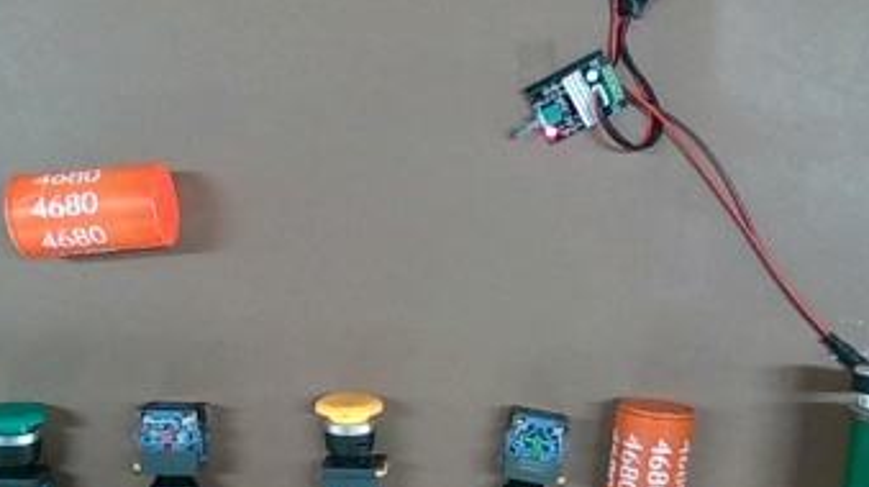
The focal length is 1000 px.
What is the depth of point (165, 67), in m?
0.557
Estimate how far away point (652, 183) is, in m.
0.575
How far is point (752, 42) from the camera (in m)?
0.561
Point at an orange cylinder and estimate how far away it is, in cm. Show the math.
Pixel: (78, 208)
Edges: (7, 218), (178, 203)
Size in the image = √((178 - 7)² + (218 - 203)²) = 172 px
Actual size ≈ 8.9 cm
Depth = focal length × actual size / size in the image = 1000 × 8.9 / 172 = 51.7 cm
